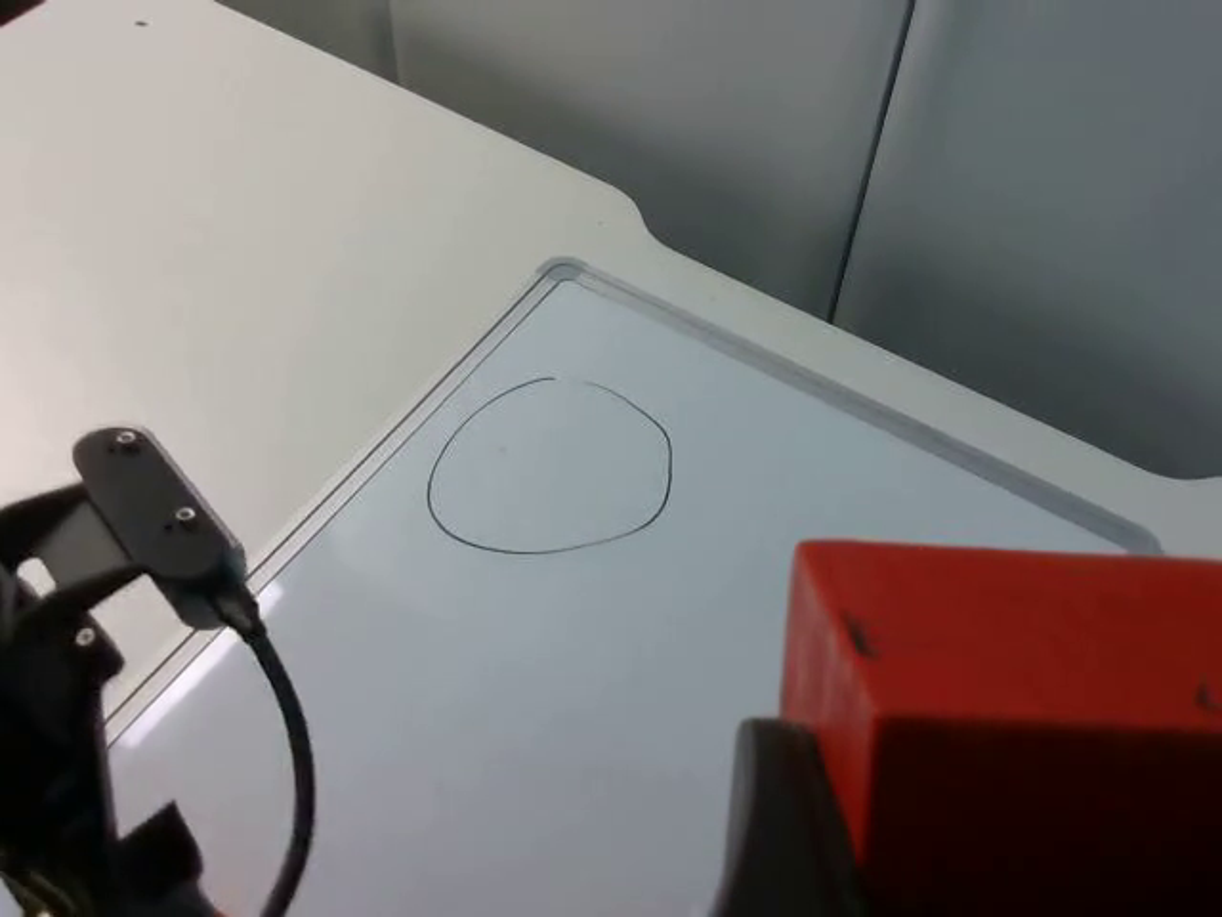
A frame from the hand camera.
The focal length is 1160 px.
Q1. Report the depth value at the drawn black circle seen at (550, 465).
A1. 64.3 cm

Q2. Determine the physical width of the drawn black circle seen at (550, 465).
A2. 13.3 cm

